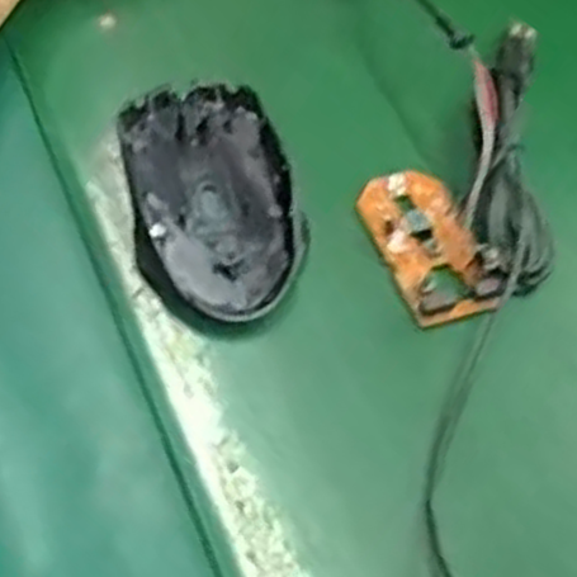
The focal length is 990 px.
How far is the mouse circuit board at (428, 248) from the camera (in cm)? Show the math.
Endpoints: (386, 175), (471, 316)
Actual size ~ 6.4 cm
Size in the image = sqrt((471 - 386)**2 + (316 - 175)**2) = 165 px
Depth = focal length * actual size / size in the image = 990 * 6.4 / 165 = 38.4 cm
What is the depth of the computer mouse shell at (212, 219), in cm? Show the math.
Endpoints: (218, 82), (218, 323)
Actual size ~ 9.4 cm
Size in the image = 323 - 82 = 241 px
Depth = focal length * actual size / size in the image = 990 * 9.4 / 241 = 38.6 cm
